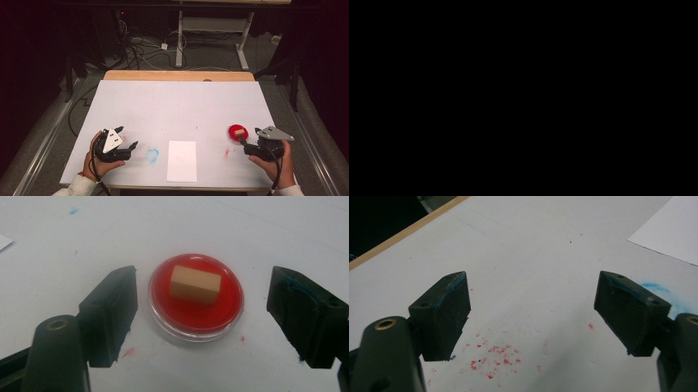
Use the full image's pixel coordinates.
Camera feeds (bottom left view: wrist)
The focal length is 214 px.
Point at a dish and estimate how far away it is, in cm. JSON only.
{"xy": [194, 316], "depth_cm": 16.0}
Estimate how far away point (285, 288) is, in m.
0.085
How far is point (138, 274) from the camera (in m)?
0.194
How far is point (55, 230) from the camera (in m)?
0.210
